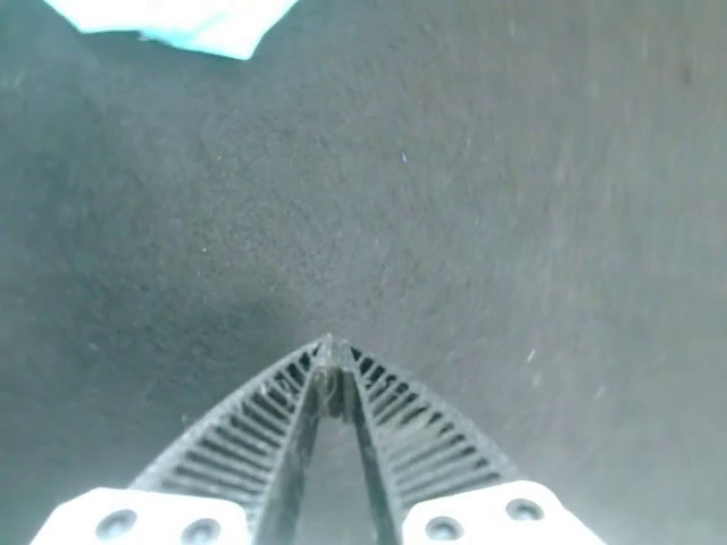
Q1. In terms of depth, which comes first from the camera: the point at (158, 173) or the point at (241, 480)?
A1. the point at (241, 480)

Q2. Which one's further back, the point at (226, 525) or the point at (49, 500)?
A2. the point at (49, 500)

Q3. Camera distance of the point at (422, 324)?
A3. 17.2 cm

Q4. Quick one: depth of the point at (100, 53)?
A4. 19.0 cm

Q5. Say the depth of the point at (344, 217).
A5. 18.1 cm

